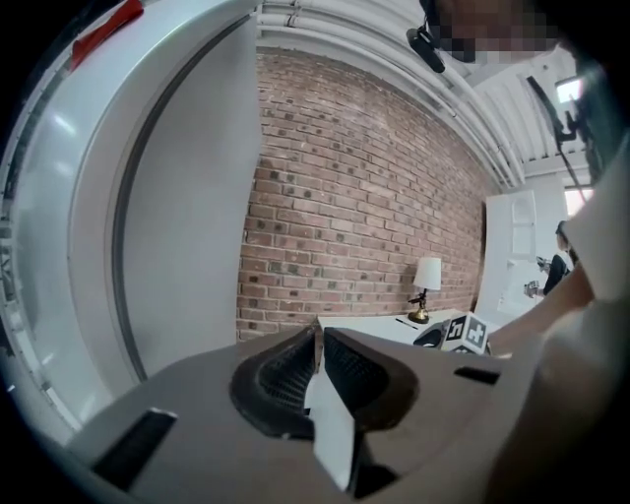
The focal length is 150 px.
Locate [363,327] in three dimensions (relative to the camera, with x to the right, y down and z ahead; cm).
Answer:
(22.8, 36.0, 63.6)

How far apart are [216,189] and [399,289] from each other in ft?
3.161

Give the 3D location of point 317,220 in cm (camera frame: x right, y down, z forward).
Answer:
(0.9, -14.3, 67.2)

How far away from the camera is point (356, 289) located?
2.425 ft

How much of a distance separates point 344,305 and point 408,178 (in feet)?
2.798

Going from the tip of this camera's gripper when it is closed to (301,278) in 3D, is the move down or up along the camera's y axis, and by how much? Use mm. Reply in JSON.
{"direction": "down", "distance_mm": 71}

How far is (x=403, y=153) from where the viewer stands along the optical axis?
769mm

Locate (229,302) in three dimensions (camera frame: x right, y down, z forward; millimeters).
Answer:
(-290, 175, 447)

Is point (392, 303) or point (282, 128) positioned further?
point (392, 303)

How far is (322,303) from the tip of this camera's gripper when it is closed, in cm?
62.5

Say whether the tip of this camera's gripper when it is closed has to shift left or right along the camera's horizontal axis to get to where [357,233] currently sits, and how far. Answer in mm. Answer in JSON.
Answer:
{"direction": "right", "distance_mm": 204}

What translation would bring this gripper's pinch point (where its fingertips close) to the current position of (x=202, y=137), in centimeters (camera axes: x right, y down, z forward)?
(-17.5, -22.2, 4.4)

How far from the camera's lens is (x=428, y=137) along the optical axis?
830 mm

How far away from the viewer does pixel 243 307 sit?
61.5 centimetres

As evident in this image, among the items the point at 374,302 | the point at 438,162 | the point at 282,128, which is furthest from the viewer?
the point at 438,162

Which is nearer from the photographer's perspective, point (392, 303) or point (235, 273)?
point (235, 273)

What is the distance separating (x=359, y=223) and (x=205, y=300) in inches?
27.18

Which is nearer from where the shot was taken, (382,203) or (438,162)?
(382,203)

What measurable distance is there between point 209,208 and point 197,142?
124 mm

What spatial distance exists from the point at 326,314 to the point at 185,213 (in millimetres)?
699

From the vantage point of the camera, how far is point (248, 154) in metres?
0.395

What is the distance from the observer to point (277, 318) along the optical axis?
65.3 cm

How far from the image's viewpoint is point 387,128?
0.736 metres

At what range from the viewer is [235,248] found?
0.473m

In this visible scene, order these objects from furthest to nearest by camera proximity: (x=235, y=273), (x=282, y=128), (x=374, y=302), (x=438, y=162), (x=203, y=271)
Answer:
1. (x=438, y=162)
2. (x=374, y=302)
3. (x=282, y=128)
4. (x=235, y=273)
5. (x=203, y=271)

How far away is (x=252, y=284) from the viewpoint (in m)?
0.621

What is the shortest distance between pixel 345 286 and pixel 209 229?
24.77 inches
